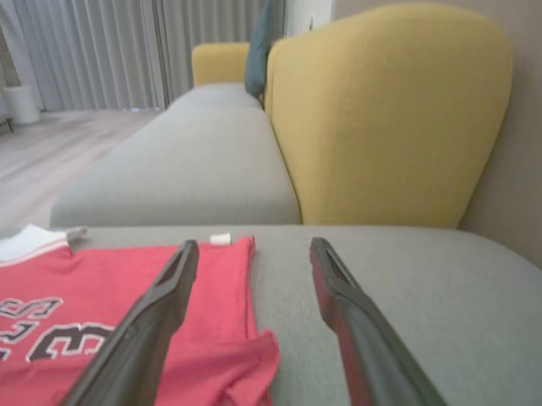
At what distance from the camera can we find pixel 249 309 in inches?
10.26

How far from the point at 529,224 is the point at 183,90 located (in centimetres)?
361.6

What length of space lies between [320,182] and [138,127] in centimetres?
256.0

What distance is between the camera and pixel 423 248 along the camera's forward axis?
398 millimetres

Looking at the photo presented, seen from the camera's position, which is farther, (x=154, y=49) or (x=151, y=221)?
(x=154, y=49)

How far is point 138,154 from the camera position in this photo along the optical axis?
73.2 cm

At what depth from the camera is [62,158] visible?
1780 mm

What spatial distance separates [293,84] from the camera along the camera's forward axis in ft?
2.742

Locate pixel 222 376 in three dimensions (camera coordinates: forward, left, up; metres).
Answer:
(0.188, 0.035, -0.125)

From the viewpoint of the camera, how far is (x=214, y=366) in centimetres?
19.4

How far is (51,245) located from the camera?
0.334 meters

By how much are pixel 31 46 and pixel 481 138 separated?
439.5 cm

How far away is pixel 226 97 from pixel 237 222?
4.524 ft

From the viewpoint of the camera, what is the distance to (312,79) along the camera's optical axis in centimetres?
58.6

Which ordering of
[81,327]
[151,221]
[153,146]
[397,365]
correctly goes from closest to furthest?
[397,365] → [81,327] → [151,221] → [153,146]

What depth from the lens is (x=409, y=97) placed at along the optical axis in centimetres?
45.1

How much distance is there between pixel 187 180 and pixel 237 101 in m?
1.159

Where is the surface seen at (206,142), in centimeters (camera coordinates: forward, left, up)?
(84.9, 19.6, 18.4)

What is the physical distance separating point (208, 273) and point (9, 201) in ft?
5.010

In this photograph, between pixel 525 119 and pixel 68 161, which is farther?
pixel 68 161

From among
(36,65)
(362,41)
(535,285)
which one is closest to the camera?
(535,285)

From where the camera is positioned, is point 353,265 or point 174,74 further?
point 174,74

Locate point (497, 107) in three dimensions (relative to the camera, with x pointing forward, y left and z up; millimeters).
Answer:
(470, -360, 152)
